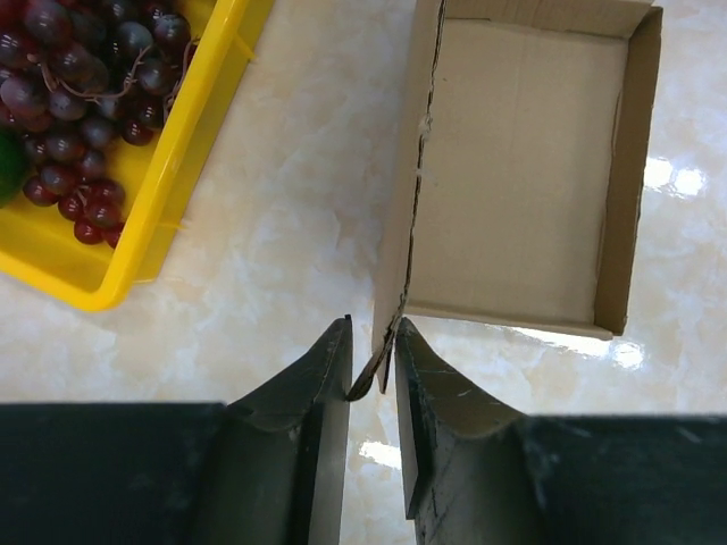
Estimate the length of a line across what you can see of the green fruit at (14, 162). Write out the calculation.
Physical span ≈ 3.7 cm
Opposite edges: (14, 137), (14, 196)
Span in the image = 196 - 137 = 59 px
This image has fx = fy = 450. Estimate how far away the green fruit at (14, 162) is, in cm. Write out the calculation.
Distance = focal length * physical span / span in the image = 450 * 3.7 / 59 = 28.2 cm
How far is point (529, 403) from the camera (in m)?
0.29
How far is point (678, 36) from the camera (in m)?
0.28
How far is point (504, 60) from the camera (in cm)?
29.0
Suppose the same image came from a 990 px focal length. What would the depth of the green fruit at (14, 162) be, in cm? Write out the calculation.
Distance = focal length * physical span / span in the image = 990 * 3.7 / 59 = 62.1 cm
